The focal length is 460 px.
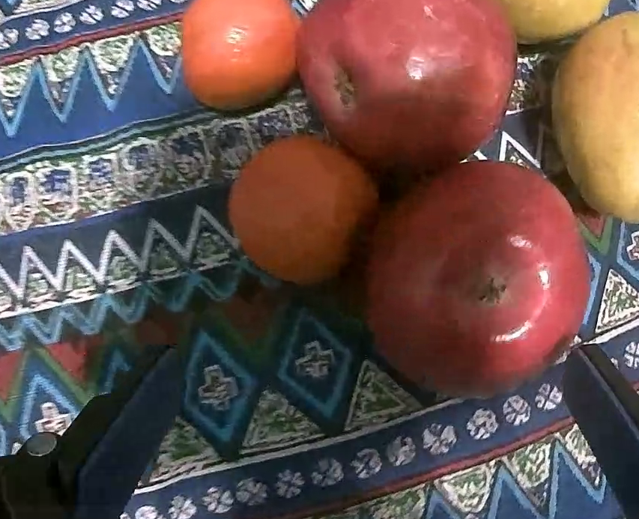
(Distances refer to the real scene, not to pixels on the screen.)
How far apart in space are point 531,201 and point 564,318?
3.3 cm

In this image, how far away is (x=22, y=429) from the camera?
14.2 cm

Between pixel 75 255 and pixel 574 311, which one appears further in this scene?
pixel 75 255

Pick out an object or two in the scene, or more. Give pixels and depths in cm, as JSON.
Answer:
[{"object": "patterned desk cloth", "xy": [90, 127], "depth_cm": 16.3}]

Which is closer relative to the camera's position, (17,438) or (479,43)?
(479,43)

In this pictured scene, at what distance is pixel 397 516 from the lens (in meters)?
0.148

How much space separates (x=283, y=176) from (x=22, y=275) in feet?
0.363

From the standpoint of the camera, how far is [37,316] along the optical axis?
150mm

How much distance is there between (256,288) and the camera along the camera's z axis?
0.165 meters

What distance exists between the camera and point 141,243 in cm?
16.1

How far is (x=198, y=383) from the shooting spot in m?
0.158

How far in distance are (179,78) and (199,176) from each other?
4.3 cm

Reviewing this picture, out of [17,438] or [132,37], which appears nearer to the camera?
[17,438]

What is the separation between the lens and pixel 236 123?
0.170 meters

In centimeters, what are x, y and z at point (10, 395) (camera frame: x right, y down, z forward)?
(-12.1, 5.5, 14.4)

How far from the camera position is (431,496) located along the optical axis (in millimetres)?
149

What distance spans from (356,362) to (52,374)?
0.375 feet

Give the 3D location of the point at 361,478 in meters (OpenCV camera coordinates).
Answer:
(0.013, 0.080, 0.153)
